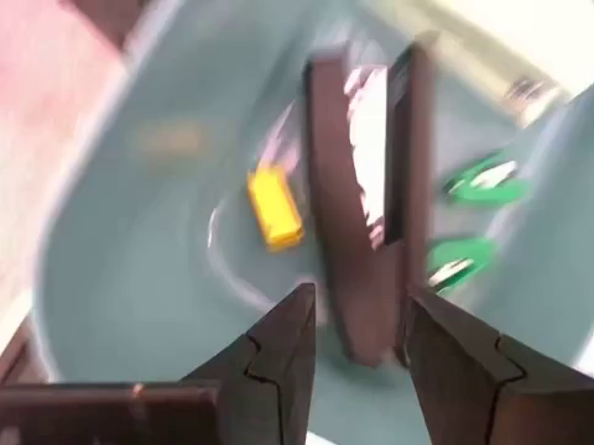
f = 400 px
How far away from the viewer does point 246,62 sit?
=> 7.5 inches
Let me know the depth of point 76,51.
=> 7.7 inches
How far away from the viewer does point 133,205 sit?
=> 7.5 inches
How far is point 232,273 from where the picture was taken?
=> 8.1 inches
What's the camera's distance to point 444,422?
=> 3.0 inches
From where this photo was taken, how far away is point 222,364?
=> 2.5 inches
